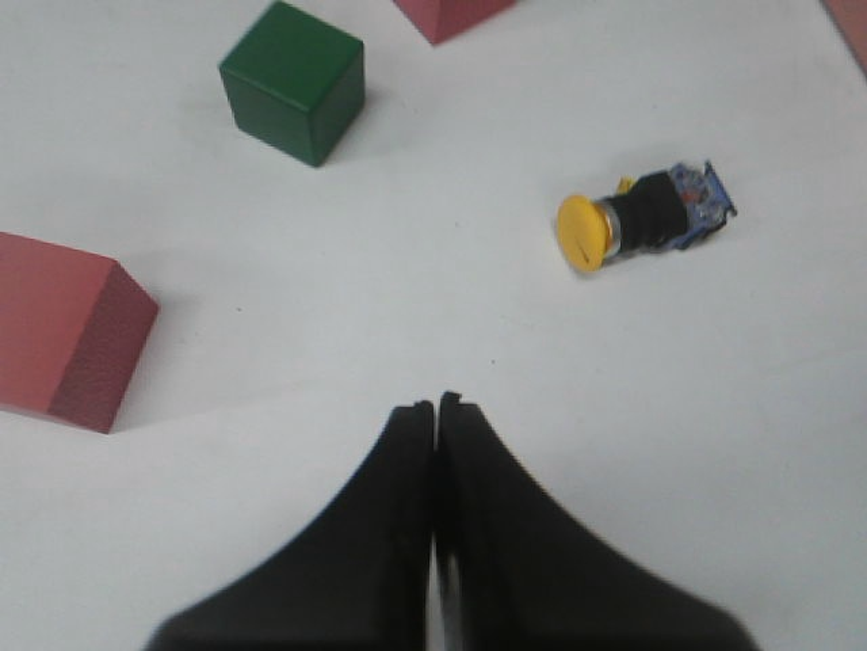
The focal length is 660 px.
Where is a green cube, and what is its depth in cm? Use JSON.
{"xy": [293, 75], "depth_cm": 29.2}
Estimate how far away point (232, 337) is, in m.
0.297
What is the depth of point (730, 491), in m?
0.293
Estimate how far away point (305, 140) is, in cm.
30.8
